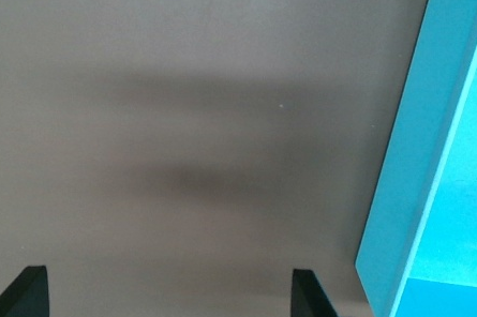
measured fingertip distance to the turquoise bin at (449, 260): 37.8 cm
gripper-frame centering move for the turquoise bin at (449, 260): right: 26.8 cm / down: 10.5 cm
